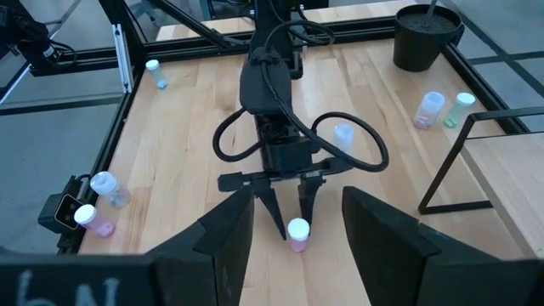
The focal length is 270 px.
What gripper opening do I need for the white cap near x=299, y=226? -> roughly 0.026 m
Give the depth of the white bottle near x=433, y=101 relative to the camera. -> The camera is 0.456 m from the white bottle near x=433, y=101.
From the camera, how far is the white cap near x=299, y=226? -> Somewhere near 0.340 m.
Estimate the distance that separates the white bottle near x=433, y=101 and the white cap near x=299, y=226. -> That's roughly 0.318 m.
